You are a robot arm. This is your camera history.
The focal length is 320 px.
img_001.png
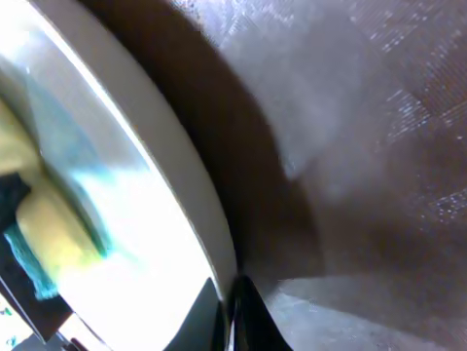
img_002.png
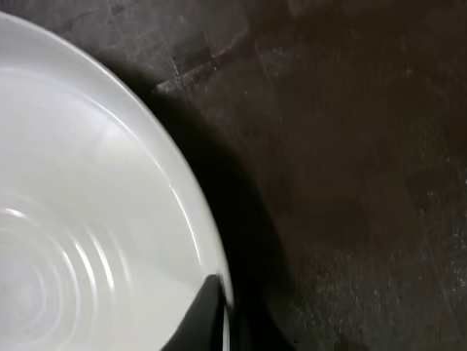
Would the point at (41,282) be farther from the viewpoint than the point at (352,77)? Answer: yes
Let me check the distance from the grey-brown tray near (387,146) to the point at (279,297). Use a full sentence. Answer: The direct distance between the grey-brown tray near (387,146) and the point at (279,297) works out to 5.6 cm.
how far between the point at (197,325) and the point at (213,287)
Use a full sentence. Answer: The distance from the point at (197,325) to the point at (213,287) is 1.8 cm.
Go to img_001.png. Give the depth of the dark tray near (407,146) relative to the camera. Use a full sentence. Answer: The distance from the camera to the dark tray near (407,146) is 5.7 cm.
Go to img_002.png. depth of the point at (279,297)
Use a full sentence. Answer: The depth at the point at (279,297) is 10.0 cm.
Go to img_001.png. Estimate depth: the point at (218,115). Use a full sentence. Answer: The depth at the point at (218,115) is 8.0 cm.
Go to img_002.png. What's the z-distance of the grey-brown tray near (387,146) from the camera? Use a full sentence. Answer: The grey-brown tray near (387,146) appears at a camera distance of 8.8 cm.
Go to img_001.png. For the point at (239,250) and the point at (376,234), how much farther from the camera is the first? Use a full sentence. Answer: The depth of the point at (239,250) exceeds that of the point at (376,234) by 3.3 cm.
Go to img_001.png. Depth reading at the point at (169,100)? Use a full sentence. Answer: The point at (169,100) sits 8.8 cm from the camera.
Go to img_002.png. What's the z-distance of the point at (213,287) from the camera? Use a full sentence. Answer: The camera is separated from the point at (213,287) by 8.1 cm.
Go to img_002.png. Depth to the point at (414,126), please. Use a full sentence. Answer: The camera sees the point at (414,126) at a depth of 8.6 cm.
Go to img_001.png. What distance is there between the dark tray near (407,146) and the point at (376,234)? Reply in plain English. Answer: Straight-line distance, the dark tray near (407,146) to the point at (376,234): 2.2 cm.
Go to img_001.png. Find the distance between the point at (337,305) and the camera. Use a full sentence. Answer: The camera sees the point at (337,305) at a depth of 8.6 cm.
